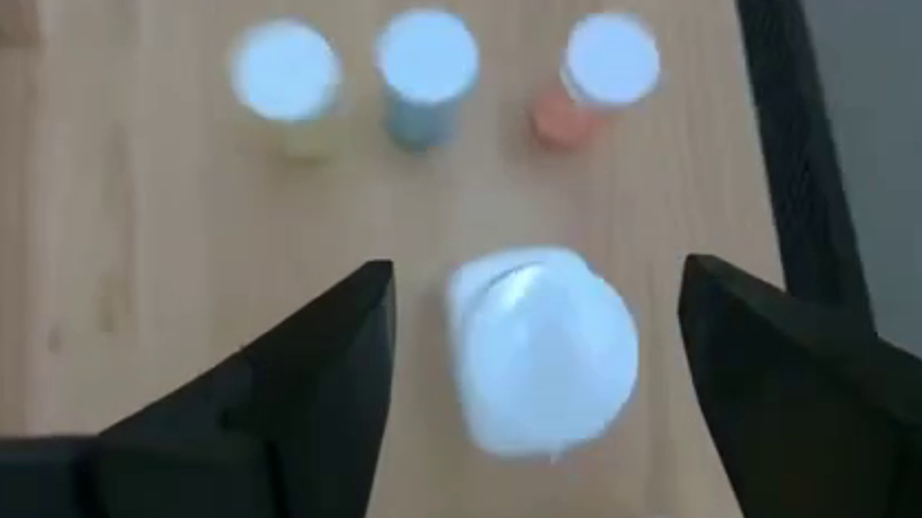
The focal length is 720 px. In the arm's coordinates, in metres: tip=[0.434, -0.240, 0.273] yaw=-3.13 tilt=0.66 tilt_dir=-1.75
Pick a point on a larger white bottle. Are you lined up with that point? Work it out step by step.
Larger white bottle: at (527, 353)
Going straight down, the gripper lands at: (485, 318)
Offset right in the picture ≈ 0.009 m
Offset up in the picture ≈ -0.008 m
Picture right, in the arm's axes = (cos(yaw), sin(yaw)) = (cos(-3.13), sin(-3.13)) = (-1.000, -0.012)
Picture up, in the arm's axes = (-sin(yaw), cos(yaw)) = (0.012, -1.000)
Move = offset right × picture right + offset up × picture up = 0.009 × (-1.000, -0.012) + (-0.008) × (0.012, -1.000) = (-0.009, 0.008) m
Goal = tip + move = (0.434, -0.240) + (-0.009, 0.008) = (0.425, -0.232) m
Distance to move = √((-0.009)² + 0.008²) = 0.012 m
Lined up (within 0.02 m)? 0.012 < 0.02, so yes
